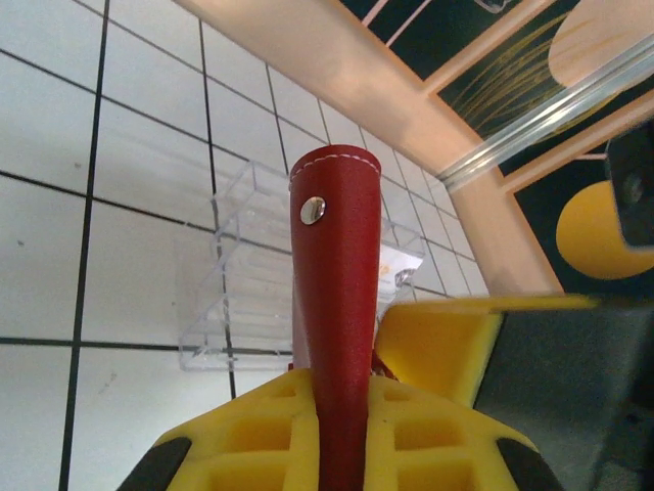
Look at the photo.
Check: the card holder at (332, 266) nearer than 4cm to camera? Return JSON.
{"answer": false}

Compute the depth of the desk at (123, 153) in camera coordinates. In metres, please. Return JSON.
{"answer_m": 0.304}

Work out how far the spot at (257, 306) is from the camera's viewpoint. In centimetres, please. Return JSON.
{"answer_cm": 32.9}

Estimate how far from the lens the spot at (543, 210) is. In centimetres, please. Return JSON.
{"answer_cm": 78.5}

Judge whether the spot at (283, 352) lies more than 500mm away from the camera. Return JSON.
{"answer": false}

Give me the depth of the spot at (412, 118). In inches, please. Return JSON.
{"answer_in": 29.4}

